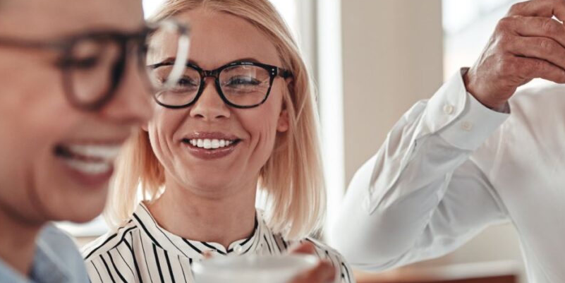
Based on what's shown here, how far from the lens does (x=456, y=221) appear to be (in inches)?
77.9

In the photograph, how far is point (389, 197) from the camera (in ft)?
5.90

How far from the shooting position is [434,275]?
6132mm

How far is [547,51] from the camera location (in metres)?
1.55

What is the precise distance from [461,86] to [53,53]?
1.01 m

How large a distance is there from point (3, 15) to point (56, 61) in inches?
2.1

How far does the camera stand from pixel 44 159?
81 centimetres

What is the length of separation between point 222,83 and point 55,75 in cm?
81

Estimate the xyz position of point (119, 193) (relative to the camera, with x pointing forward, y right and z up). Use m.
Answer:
(1.82, -0.31, -0.10)

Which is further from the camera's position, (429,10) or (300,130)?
(429,10)

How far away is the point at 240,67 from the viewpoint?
1623 mm

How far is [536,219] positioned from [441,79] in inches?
189

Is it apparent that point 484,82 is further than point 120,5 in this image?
Yes

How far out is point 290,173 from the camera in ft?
6.08

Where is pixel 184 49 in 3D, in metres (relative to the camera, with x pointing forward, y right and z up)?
(0.96, -0.10, 0.09)

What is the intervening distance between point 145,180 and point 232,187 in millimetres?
274

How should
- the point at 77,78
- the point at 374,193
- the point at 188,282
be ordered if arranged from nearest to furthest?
the point at 77,78 < the point at 188,282 < the point at 374,193

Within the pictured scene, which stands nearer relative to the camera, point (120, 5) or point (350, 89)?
point (120, 5)

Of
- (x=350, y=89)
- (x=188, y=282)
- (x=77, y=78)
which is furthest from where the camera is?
(x=350, y=89)

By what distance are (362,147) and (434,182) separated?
4.43 m

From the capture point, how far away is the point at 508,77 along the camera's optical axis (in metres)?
1.60

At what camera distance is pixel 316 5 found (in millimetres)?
6363

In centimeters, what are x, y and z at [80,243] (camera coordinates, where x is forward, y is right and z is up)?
(577, -122, -62)
